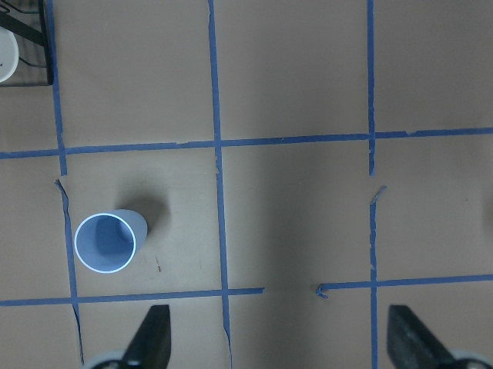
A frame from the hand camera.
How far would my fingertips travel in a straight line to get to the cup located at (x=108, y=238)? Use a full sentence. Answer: The gap from the gripper tips to the cup located at (x=108, y=238) is around 17.6 in.
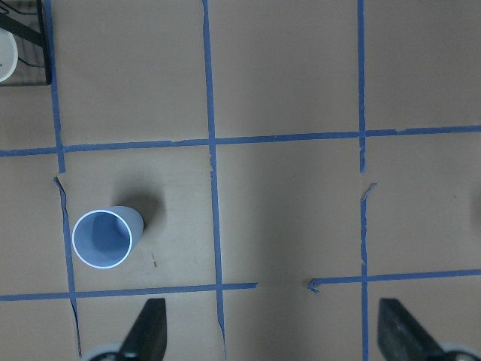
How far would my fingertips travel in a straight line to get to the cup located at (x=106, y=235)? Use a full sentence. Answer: The gap from the gripper tips to the cup located at (x=106, y=235) is around 17.6 in.
